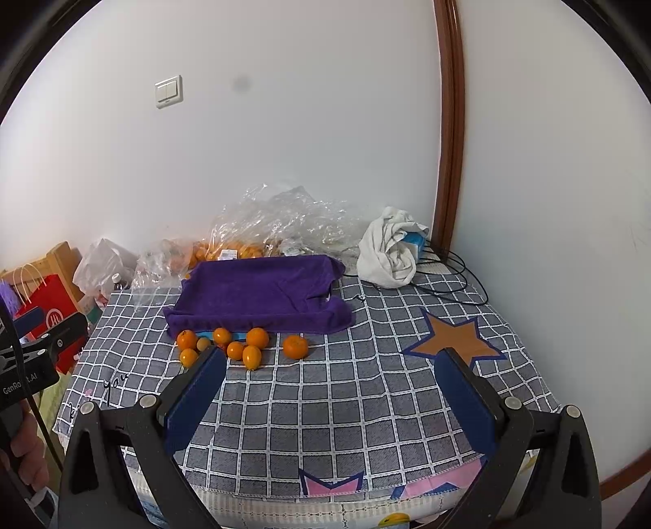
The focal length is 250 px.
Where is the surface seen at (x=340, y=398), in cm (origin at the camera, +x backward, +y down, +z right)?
(-33.0, 17.4, 1.5)

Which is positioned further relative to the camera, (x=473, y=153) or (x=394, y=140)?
(x=394, y=140)

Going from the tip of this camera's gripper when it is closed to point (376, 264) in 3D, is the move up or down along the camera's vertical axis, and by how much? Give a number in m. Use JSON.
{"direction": "up", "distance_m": 0.064}

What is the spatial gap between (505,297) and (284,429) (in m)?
0.540

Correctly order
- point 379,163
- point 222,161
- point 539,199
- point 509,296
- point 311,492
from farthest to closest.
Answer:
point 379,163 → point 222,161 → point 509,296 → point 539,199 → point 311,492

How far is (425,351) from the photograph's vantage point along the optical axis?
391 mm

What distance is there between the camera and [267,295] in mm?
529

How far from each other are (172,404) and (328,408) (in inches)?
11.53

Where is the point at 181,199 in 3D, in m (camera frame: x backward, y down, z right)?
(-0.637, -0.234, -0.448)

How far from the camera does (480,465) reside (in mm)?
216

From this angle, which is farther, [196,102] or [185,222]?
[185,222]

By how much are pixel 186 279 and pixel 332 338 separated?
37.7cm

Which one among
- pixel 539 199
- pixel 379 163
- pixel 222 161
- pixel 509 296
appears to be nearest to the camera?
pixel 539 199

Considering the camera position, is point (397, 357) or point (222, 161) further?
point (222, 161)

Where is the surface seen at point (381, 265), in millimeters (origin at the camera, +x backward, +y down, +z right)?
(-519, -25, 107)

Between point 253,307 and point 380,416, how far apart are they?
1.068ft

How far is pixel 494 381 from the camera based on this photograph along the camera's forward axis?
1.072 ft

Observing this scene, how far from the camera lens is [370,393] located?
0.333 m

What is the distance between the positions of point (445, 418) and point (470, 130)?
681 mm

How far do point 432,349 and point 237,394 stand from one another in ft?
1.073

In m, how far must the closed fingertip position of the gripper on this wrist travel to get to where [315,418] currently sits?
0.237

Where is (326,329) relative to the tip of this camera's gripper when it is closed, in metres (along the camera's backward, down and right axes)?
(-0.310, 0.056, -0.008)

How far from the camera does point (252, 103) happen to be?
52.3cm

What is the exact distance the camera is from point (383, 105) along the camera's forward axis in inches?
22.03

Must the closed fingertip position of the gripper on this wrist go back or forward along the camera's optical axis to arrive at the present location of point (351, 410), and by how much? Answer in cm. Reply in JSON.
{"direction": "forward", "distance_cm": 18.3}

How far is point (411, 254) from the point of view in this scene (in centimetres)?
57.2

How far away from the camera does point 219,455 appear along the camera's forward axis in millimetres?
250
